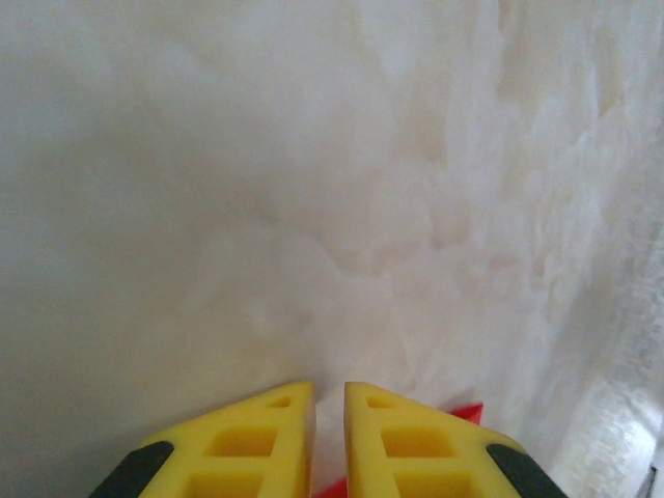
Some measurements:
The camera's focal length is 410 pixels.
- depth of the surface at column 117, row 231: 6.1 centimeters
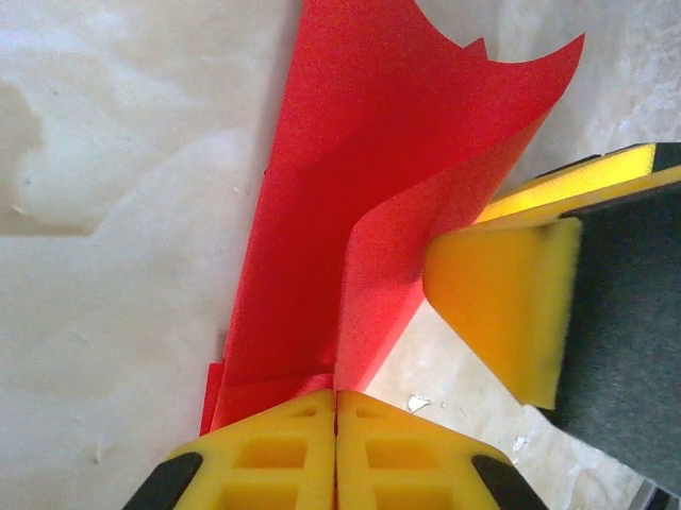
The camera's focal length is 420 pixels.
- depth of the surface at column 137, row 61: 7.3 centimeters
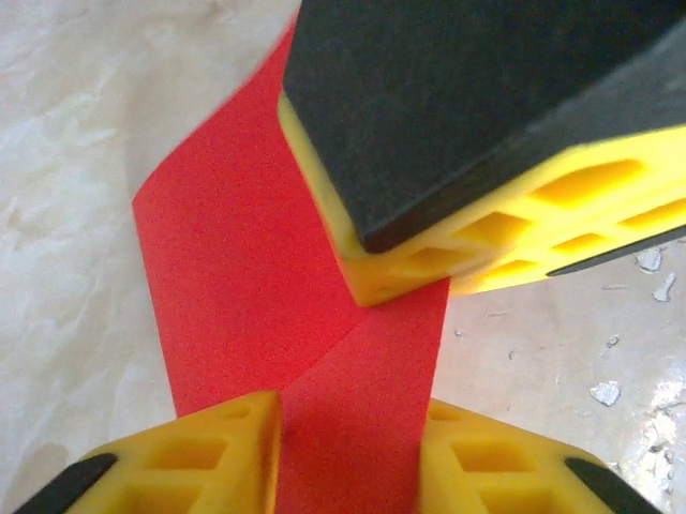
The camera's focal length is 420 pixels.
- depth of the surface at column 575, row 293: 13.6 centimeters
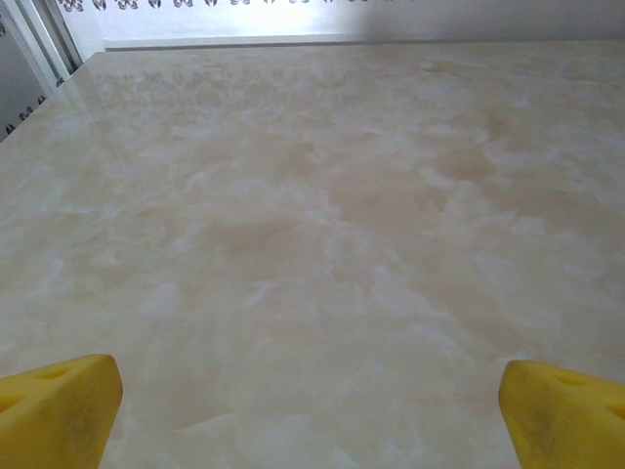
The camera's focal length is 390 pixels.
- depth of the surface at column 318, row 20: 39.2 centimeters
